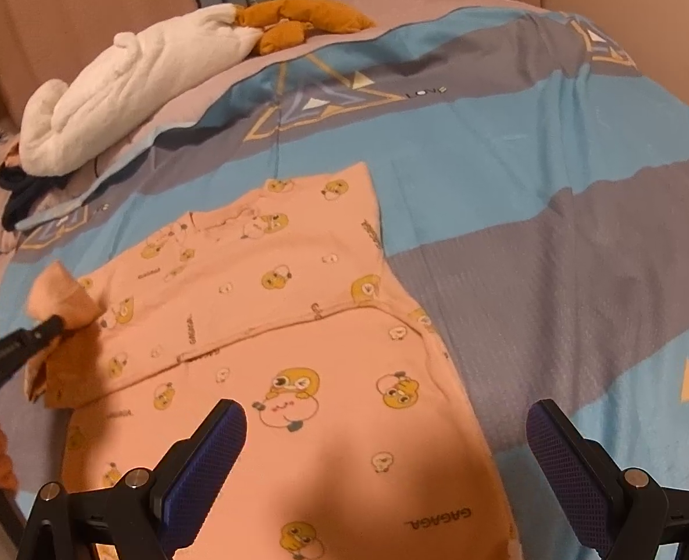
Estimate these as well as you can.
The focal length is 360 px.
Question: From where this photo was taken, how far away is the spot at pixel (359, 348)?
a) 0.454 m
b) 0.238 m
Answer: b

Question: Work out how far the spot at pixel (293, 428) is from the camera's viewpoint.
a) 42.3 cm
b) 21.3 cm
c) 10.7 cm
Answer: b

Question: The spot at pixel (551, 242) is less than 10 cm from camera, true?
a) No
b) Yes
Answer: a

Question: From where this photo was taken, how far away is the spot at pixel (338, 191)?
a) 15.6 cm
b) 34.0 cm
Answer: b

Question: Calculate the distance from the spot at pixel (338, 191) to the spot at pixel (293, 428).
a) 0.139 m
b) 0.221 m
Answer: b

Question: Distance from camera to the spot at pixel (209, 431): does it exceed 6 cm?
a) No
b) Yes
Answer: b

